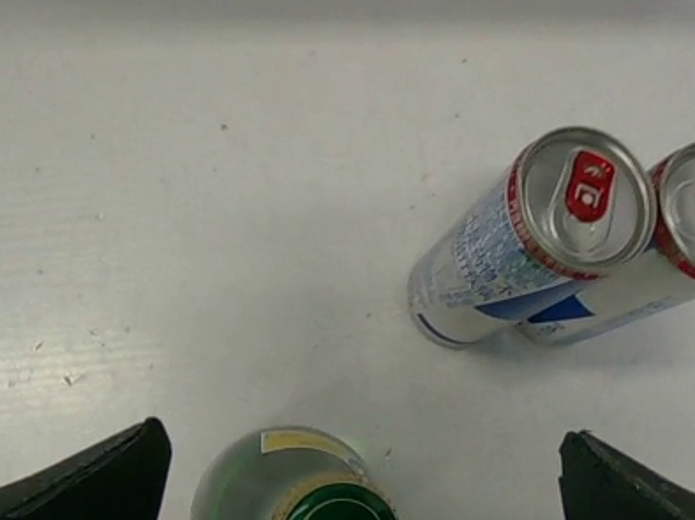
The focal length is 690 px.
Camera view: the can at (565, 215) left or right of the gripper?
=> Measured against the claw, the can at (565, 215) lies right.
How far in front of the end effector tip, along its axis, is the can at (565, 215)? (Unit: cm)
=> To be level with the can at (565, 215), the gripper must still advance 10.2cm.
